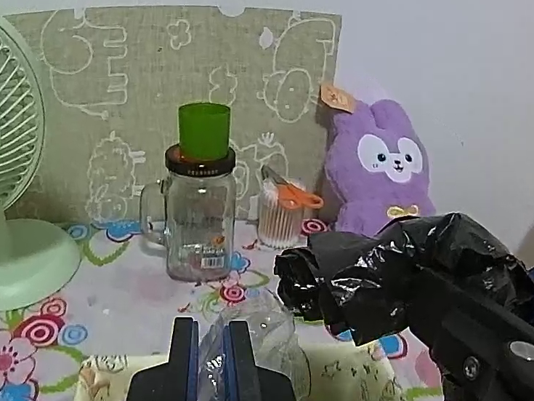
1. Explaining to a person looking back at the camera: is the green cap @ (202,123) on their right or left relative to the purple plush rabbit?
right
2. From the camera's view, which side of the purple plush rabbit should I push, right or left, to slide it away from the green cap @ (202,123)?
left
